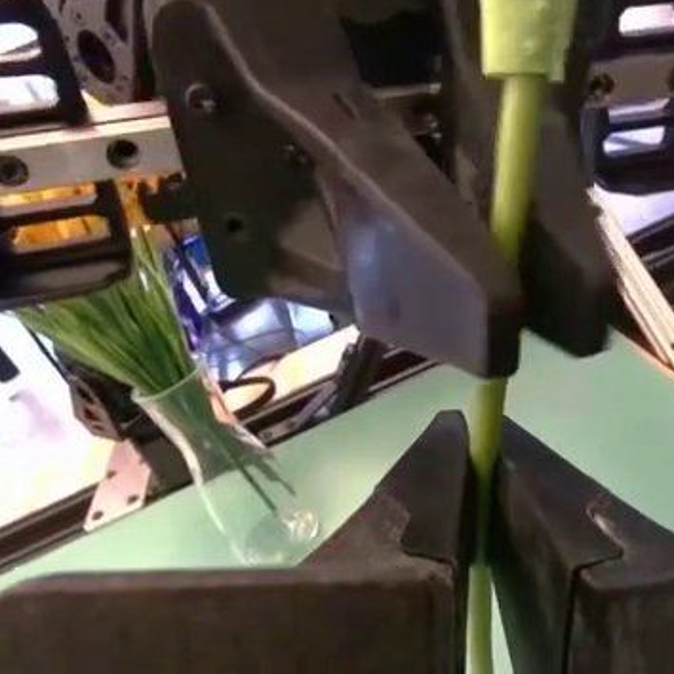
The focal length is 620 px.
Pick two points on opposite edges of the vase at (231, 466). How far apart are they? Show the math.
True size ≈ 4.8 cm
Edge pixels: (197, 490), (263, 445)
Apparent size = sqrt((263 - 197)^2 + (490 - 445)^2) = 80 px
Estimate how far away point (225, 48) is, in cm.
10.8
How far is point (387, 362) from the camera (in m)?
0.522
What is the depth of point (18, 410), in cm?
306.3
